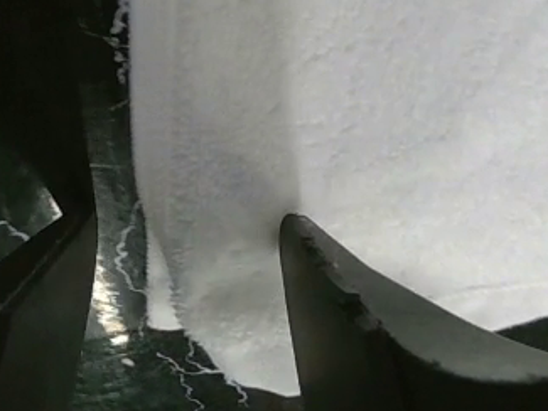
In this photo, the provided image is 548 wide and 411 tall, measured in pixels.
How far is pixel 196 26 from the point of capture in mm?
116

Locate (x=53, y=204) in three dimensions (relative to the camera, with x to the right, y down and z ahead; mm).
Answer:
(-49, 0, 142)

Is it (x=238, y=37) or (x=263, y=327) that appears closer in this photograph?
(x=238, y=37)

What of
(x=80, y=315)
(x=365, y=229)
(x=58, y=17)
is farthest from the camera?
(x=365, y=229)

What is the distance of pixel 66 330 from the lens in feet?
0.40

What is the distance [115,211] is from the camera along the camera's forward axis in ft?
0.48

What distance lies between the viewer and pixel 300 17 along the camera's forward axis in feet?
0.39

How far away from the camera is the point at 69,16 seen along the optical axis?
112 millimetres

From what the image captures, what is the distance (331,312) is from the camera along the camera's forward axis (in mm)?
104

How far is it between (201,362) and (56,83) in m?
0.11

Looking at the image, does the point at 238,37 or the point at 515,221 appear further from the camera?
the point at 515,221

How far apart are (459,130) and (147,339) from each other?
0.10 metres

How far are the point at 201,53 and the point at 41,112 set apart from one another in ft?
0.11

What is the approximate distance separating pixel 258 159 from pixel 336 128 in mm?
17

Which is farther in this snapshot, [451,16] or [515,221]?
[515,221]

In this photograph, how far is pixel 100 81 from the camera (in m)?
0.12

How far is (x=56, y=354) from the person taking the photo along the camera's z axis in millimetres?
115

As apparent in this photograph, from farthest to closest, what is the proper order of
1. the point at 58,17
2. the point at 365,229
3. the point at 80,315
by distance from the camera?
the point at 365,229
the point at 80,315
the point at 58,17

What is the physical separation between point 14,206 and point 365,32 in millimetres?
82

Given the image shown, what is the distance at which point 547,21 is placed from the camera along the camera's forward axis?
0.439ft

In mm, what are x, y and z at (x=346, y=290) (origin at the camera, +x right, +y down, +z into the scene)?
(10, 12, 101)

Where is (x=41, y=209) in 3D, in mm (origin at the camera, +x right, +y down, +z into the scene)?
(-52, 1, 142)

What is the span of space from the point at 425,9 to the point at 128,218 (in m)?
0.08
